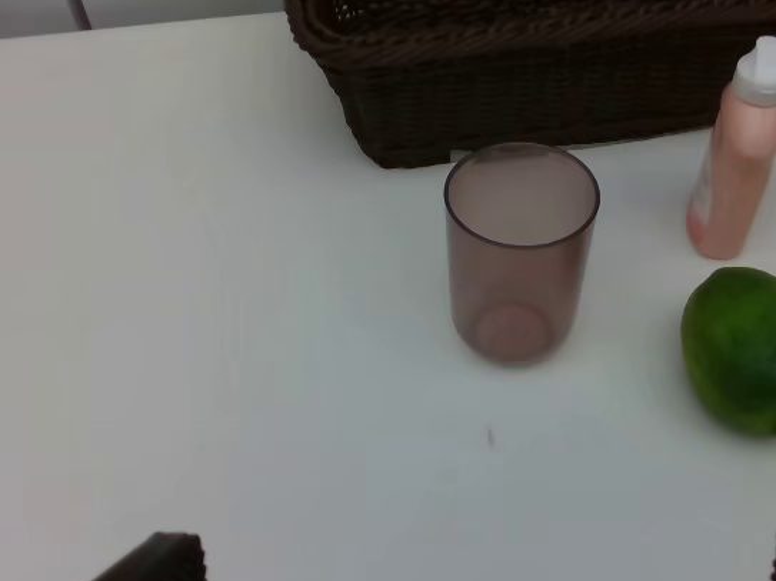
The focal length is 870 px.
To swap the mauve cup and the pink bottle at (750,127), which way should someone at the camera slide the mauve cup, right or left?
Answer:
right
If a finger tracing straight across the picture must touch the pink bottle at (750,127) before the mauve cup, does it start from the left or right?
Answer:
right
